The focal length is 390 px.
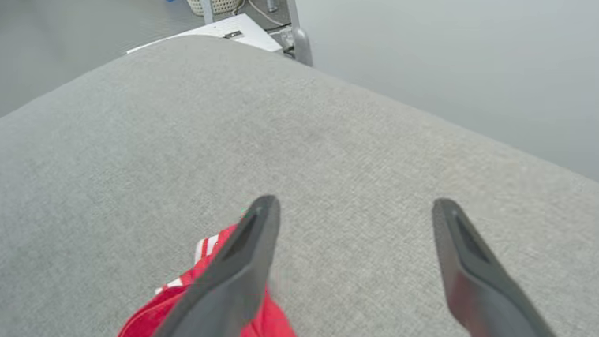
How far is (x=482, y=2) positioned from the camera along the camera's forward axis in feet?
1.539

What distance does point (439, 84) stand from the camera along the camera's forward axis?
60.0 cm

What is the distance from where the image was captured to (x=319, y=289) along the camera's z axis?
261 mm

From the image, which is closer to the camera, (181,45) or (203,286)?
(203,286)

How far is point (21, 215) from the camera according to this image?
372 mm

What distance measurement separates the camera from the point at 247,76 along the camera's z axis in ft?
1.585

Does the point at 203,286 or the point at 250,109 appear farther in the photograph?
the point at 250,109

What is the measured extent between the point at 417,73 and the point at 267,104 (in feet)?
1.032

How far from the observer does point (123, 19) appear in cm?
190.2

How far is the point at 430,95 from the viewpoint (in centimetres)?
63.1

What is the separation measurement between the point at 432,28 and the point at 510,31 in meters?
0.120

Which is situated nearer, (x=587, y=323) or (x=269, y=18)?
(x=587, y=323)

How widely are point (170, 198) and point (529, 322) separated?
32.0 centimetres

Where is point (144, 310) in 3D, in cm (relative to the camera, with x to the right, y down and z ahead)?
(-7.9, 7.3, 20.6)

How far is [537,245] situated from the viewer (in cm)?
25.9

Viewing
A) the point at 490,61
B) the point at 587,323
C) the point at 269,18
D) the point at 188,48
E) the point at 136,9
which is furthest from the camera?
the point at 136,9

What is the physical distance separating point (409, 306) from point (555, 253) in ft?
0.369

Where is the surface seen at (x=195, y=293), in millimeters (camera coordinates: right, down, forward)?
(-20, 24, 75)

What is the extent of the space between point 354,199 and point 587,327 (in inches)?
6.93

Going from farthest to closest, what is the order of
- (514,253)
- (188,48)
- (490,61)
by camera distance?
(188,48) → (490,61) → (514,253)

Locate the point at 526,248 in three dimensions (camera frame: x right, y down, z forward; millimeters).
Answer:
(161, 57, 259)

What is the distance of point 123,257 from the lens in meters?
0.312

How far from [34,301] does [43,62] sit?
5.901 ft
